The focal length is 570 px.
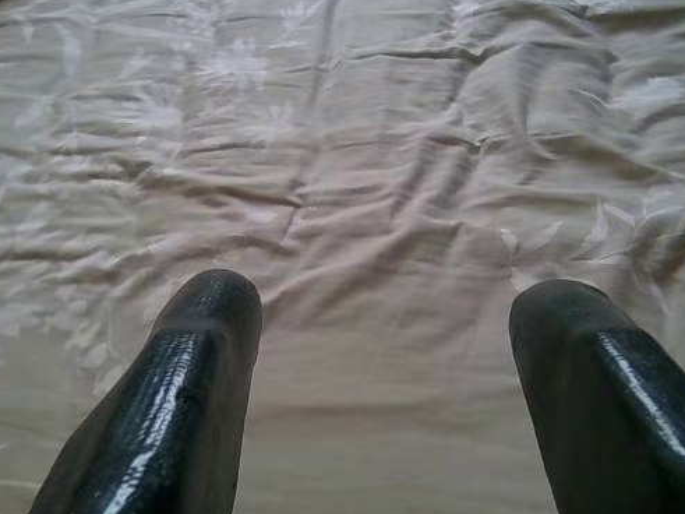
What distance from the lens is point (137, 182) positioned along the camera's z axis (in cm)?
50.7

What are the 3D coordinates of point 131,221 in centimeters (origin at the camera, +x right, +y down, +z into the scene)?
(-18.2, -3.0, 48.1)

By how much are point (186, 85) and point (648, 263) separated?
1.519ft

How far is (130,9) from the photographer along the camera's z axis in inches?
26.64

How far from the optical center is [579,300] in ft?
0.28

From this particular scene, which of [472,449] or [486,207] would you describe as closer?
[472,449]

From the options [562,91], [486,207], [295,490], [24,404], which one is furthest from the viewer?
[562,91]

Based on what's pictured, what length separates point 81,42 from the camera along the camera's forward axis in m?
0.65

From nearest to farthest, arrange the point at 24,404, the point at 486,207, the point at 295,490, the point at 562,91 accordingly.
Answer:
the point at 295,490, the point at 24,404, the point at 486,207, the point at 562,91

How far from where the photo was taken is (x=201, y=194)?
491 millimetres

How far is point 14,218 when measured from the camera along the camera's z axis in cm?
49.4

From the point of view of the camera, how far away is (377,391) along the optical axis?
37.4 cm

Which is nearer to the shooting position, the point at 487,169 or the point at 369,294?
the point at 369,294

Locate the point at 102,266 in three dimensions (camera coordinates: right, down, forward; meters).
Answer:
(-0.197, 0.008, 0.456)

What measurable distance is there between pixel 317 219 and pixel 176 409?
40.5 cm

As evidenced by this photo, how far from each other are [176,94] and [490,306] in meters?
0.39

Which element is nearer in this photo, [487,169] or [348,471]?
[348,471]

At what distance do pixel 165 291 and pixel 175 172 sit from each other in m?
0.13

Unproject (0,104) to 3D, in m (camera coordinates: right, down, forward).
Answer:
(-0.360, -0.160, 0.588)

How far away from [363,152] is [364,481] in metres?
0.28

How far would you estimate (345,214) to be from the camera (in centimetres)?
46.4

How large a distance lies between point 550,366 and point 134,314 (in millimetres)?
392

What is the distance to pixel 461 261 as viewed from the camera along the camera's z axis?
1.404 ft
